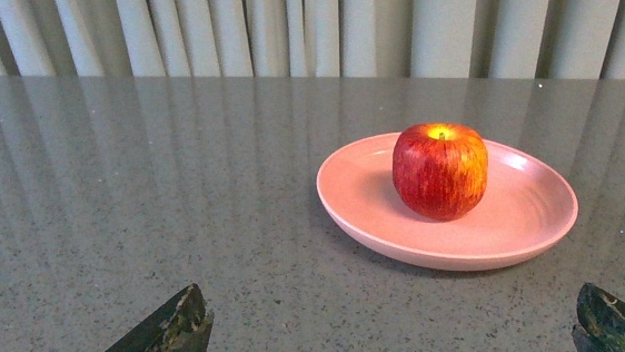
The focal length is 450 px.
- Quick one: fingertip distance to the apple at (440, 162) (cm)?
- 20.6 cm.
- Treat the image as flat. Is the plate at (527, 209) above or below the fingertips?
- Above.
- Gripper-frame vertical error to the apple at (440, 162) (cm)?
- Down: 5.8 cm.
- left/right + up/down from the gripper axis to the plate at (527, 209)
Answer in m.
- Right: 0.133 m; down: 0.109 m.
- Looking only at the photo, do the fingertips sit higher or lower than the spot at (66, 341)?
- Higher.
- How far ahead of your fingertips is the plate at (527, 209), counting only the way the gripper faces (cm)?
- 21.1 cm.
